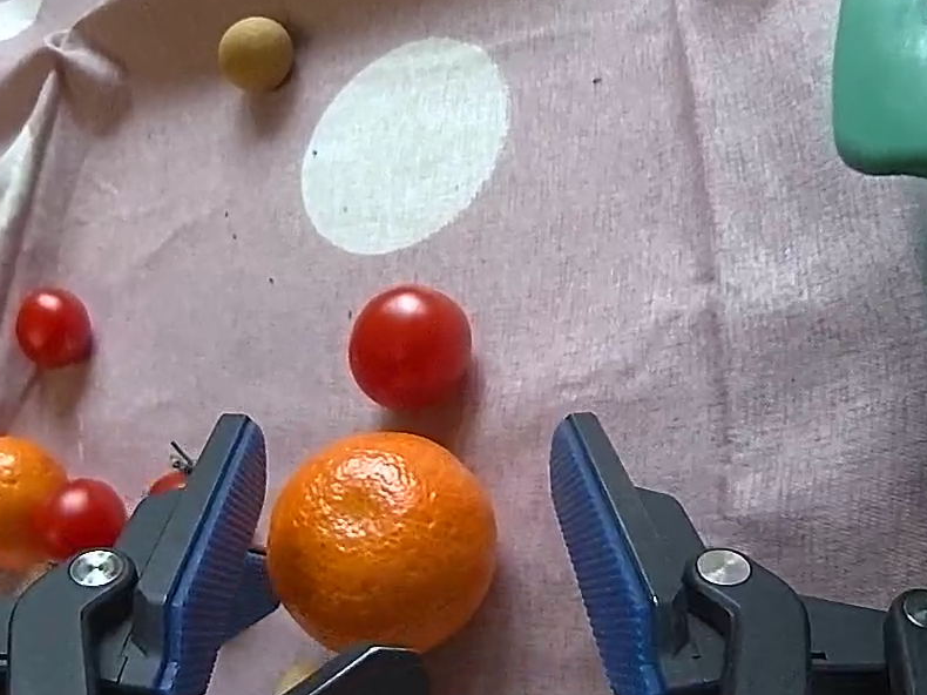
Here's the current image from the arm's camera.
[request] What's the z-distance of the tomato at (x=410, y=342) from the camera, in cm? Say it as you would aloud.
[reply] sixteen centimetres
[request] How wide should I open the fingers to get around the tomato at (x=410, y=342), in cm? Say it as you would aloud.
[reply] three centimetres
